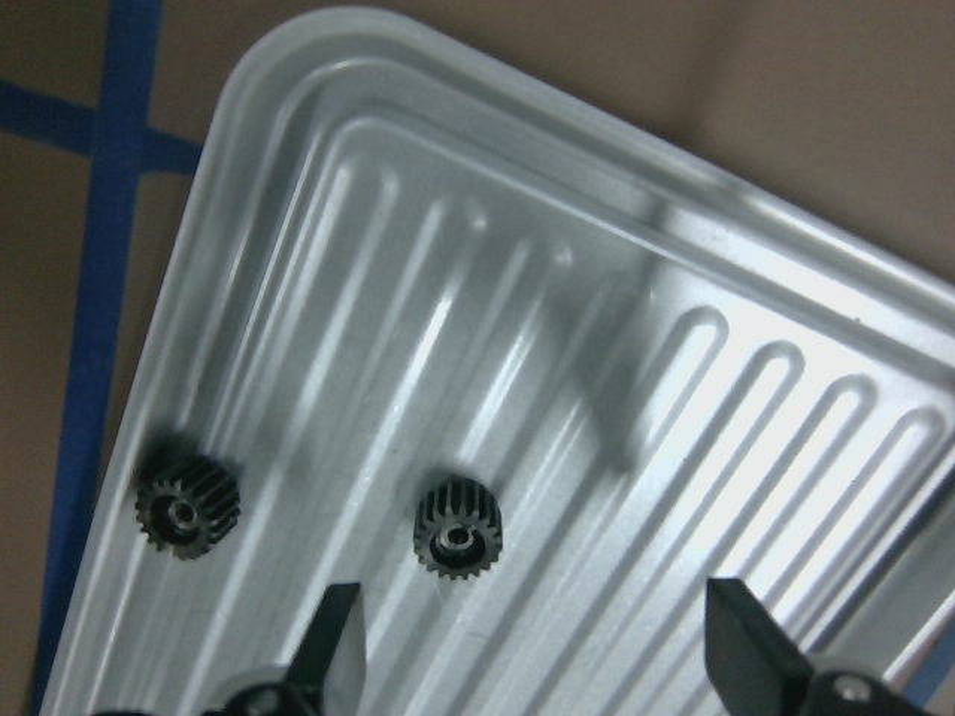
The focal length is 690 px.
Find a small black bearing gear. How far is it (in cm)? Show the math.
Location: (458, 536)
Endpoints: (458, 476), (458, 576)
Span in the image = 576 - 476 = 100 px
Physical span ≈ 2.3 cm
Distance from the camera = focal length · physical span / span in the image = 690 · 2.3 / 100 = 15.9 cm
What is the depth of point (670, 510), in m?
0.17
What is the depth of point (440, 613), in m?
0.18
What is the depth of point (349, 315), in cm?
15.5
